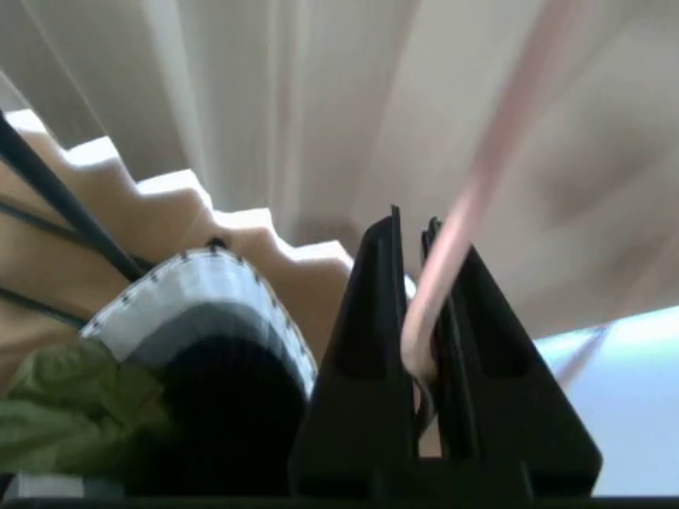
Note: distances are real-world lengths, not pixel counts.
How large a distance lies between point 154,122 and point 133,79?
118 millimetres

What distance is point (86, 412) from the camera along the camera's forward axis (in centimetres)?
52.3

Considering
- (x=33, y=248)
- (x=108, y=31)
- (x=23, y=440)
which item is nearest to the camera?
(x=23, y=440)

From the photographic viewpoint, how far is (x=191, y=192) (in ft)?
3.392

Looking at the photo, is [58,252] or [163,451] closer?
[163,451]

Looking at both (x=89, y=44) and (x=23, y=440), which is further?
(x=89, y=44)

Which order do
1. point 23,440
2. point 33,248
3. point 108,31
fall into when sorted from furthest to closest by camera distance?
point 33,248 > point 108,31 > point 23,440

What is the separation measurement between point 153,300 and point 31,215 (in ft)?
1.757

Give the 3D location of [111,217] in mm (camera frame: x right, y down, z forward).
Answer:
(-476, -79, 1008)

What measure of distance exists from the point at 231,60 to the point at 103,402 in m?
0.439

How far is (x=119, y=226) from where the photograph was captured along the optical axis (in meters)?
1.002

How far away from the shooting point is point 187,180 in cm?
103.6

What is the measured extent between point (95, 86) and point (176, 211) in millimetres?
287

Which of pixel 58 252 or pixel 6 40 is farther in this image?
pixel 58 252

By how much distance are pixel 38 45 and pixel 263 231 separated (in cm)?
49.6

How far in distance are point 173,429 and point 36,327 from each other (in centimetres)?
48.3

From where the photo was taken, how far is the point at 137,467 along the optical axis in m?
0.574

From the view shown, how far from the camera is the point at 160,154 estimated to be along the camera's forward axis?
988 mm

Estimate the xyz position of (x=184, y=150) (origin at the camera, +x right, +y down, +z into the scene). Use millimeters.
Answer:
(-301, -204, 932)

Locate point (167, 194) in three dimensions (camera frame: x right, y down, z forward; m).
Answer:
(-0.368, -0.130, 1.030)

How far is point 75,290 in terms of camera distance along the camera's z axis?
0.958 metres

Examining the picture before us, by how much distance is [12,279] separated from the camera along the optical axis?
0.951 metres

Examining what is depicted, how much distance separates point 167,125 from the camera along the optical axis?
85.0 centimetres
